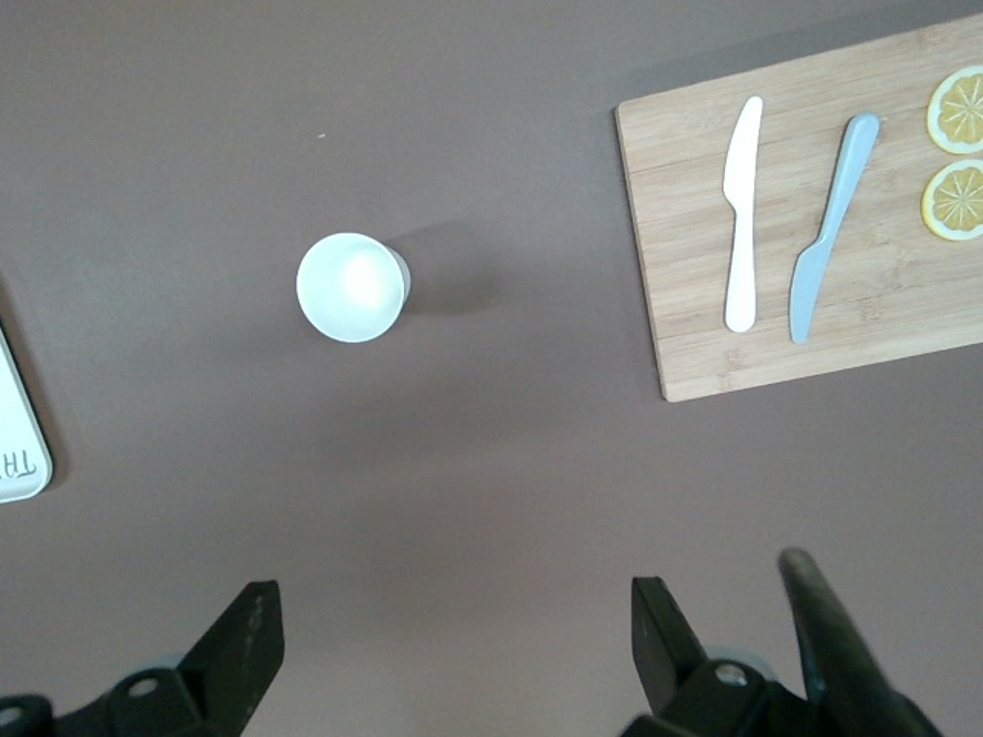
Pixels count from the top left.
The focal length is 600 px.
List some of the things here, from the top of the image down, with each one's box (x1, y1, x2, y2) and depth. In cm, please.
wooden cutting board: [617, 15, 983, 401], 45.6 cm
white plastic knife: [723, 97, 763, 332], 44.1 cm
light blue plastic knife: [789, 112, 880, 344], 42.9 cm
white cup: [296, 233, 410, 342], 46.7 cm

